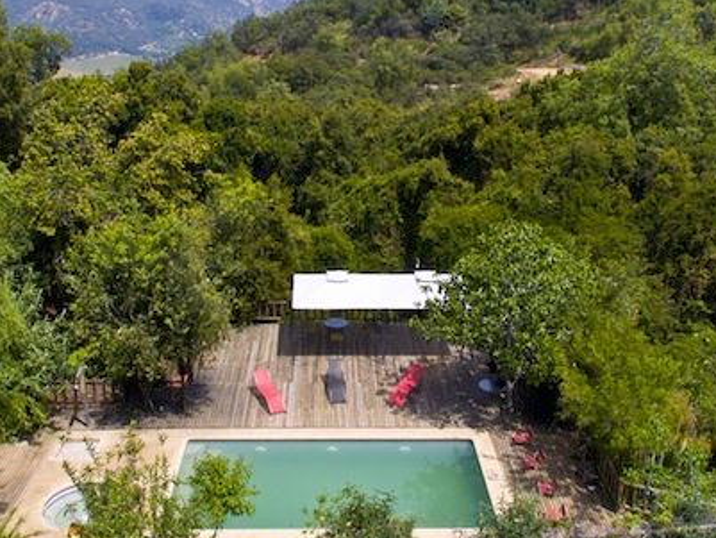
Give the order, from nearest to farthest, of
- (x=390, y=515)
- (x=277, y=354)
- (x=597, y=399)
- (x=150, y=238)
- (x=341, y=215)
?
(x=390, y=515) < (x=597, y=399) < (x=150, y=238) < (x=277, y=354) < (x=341, y=215)

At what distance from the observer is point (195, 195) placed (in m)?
22.7

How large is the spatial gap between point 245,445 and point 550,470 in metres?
5.48

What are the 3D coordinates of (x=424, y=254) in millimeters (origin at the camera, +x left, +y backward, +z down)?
(-1619, -21474, -356)

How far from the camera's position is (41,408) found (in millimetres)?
16084

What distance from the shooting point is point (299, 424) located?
16696 millimetres

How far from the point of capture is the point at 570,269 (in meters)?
16.3

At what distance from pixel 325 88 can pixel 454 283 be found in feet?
157

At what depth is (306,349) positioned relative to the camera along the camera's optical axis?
19.7 meters

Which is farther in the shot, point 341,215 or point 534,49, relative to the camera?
point 534,49

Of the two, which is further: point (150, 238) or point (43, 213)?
point (43, 213)

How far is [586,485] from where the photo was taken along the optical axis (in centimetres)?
1480

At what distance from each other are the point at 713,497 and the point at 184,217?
11923 millimetres

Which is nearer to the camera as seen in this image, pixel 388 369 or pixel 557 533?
pixel 557 533

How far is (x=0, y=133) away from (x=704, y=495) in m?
21.2

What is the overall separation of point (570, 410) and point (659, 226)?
25.3ft

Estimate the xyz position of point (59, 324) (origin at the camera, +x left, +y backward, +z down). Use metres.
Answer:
(5.83, -16.93, 1.08)

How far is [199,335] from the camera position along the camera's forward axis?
53.5ft

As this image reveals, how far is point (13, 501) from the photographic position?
14.1 m

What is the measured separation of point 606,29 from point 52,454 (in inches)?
1903

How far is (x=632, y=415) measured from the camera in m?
13.4

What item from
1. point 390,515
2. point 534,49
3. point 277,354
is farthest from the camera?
point 534,49

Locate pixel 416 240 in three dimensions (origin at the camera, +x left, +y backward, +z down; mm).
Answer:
(-1652, -24558, -808)
